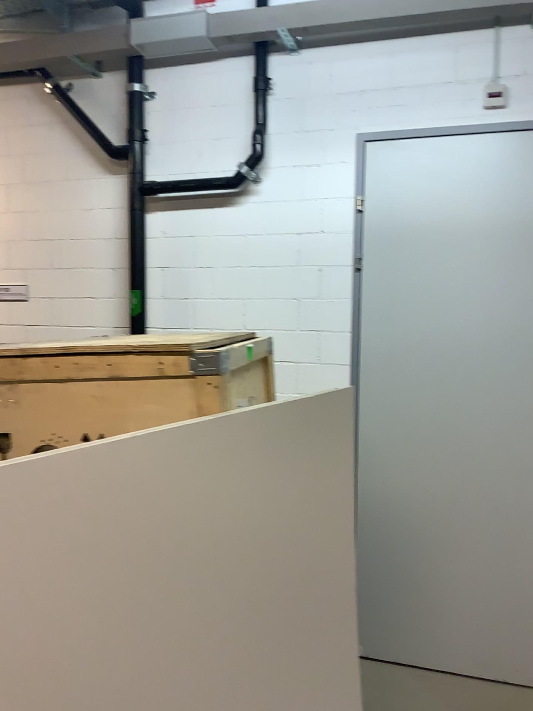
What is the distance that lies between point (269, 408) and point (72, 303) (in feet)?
6.84

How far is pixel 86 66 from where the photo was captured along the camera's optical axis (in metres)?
2.81

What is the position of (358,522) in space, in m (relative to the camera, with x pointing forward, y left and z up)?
(2.66, -0.42, -0.79)

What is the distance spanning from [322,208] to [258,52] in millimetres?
772

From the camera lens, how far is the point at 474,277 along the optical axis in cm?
246

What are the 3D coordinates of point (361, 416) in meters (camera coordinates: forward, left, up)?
(2.62, -0.42, -0.31)

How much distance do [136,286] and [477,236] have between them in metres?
1.58

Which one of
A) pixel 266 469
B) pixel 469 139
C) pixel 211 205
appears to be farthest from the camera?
pixel 211 205

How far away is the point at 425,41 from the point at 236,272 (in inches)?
49.9

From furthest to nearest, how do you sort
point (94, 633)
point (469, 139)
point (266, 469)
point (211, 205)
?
point (211, 205) > point (469, 139) > point (266, 469) > point (94, 633)

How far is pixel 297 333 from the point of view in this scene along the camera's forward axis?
271 centimetres

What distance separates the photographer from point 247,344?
1.39 m

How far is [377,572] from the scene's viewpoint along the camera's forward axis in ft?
8.69

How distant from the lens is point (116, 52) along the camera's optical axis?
9.07 feet

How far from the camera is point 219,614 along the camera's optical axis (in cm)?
112

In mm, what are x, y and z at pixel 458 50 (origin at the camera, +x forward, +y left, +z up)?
(2447, -799, 1234)

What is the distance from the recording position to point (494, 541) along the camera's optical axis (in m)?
2.49

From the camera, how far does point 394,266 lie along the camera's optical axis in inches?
101

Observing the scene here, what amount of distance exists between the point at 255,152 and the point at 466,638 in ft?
7.71

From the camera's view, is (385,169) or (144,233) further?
(144,233)

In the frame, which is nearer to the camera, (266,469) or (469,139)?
(266,469)

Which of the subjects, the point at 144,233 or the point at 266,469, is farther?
the point at 144,233

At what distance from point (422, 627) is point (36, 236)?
2.67 m
